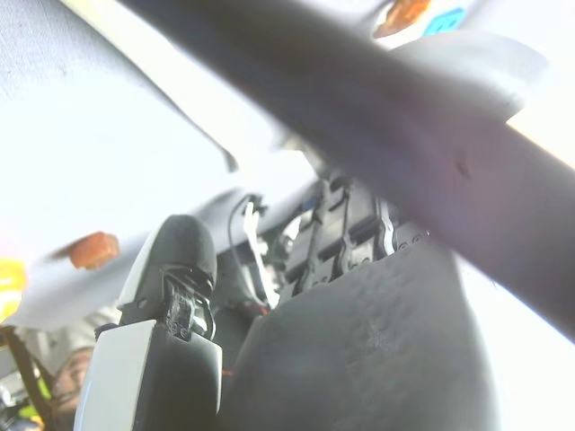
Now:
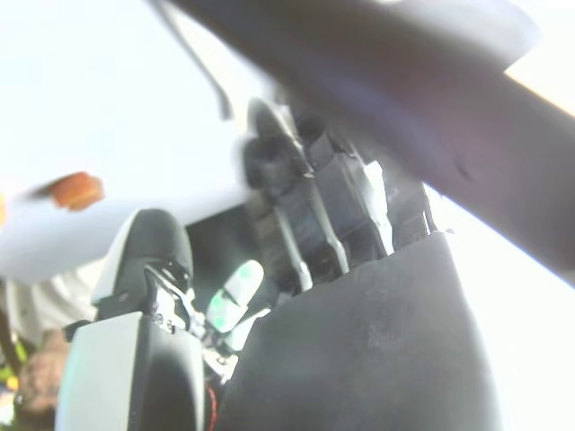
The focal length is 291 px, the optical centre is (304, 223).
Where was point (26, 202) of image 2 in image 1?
[46, 263]
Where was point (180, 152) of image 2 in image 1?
[189, 203]
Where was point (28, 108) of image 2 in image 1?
[45, 189]
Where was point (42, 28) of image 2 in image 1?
[55, 126]
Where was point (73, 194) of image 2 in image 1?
[89, 255]
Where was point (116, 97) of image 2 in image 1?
[126, 169]
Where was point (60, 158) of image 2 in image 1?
[76, 224]
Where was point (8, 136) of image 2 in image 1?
[27, 213]
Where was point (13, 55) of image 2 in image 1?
[30, 150]
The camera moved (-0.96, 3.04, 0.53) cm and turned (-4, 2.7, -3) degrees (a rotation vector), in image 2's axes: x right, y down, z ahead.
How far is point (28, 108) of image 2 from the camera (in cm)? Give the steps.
Same point in image 1: (45, 189)
Lens distortion: too large to triangulate
Depth ≈ 19.9 cm
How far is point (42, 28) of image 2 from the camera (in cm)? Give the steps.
Same point in image 1: (55, 126)
Lens distortion: too large to triangulate
Depth ≈ 15.6 cm
